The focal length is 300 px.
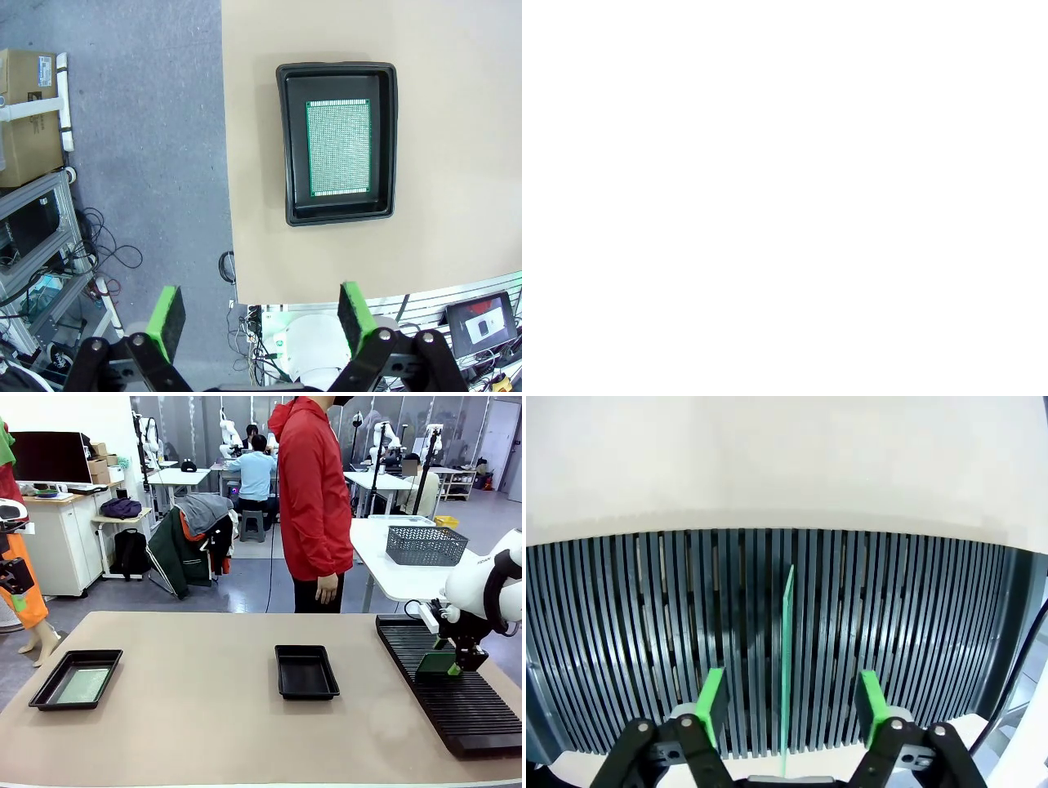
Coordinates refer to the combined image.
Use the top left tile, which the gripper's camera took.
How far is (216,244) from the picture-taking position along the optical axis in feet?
4.614

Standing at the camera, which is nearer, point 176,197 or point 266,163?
point 266,163

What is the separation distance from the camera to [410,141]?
0.348m

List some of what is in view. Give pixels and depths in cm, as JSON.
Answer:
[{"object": "ESD tray", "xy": [295, 122], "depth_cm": 34.2}]

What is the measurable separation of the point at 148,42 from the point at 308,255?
1.129 meters

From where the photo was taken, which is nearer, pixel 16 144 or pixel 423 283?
pixel 423 283

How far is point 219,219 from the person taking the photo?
1.355 metres

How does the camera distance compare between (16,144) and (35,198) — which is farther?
(35,198)

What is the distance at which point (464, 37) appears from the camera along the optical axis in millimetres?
291

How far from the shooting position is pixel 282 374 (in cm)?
56.4

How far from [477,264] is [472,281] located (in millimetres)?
37

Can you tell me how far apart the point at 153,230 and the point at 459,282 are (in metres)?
1.304

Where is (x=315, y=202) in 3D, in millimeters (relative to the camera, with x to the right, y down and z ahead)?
(72, 4, 377)

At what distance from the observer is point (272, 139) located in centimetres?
35.3

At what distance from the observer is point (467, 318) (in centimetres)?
59.1

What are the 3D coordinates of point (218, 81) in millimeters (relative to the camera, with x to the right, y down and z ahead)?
(-175, -481, 1129)

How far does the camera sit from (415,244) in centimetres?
40.2

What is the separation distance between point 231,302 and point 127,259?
24.21 inches
